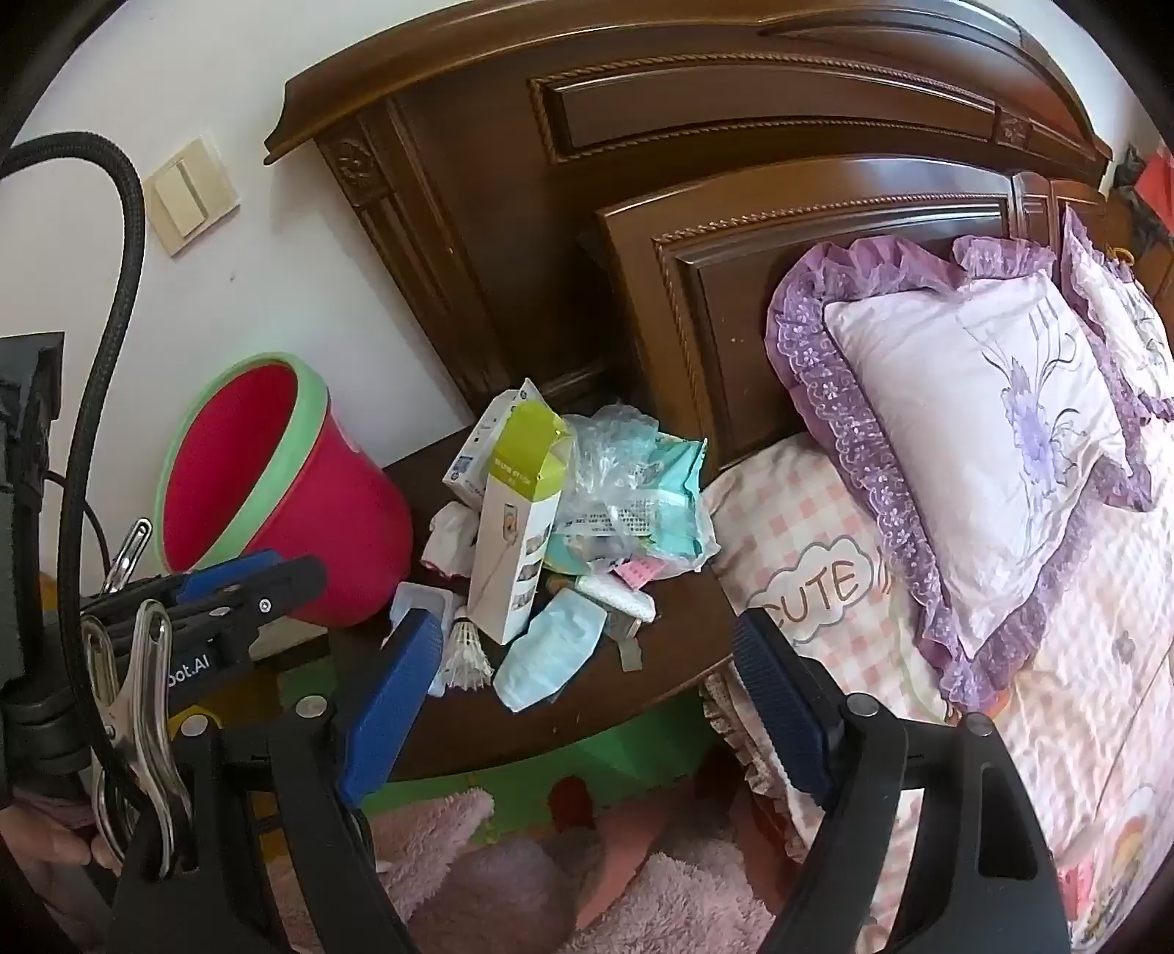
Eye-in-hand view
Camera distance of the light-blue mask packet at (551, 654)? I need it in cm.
40.6cm

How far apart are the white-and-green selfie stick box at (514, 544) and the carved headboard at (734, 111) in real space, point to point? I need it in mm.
459mm

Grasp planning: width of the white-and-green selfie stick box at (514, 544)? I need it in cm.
6.3cm

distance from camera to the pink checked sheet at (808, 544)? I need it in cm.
40.4cm

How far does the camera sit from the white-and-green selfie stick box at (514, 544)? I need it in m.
0.374m

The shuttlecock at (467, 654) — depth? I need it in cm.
40.2cm

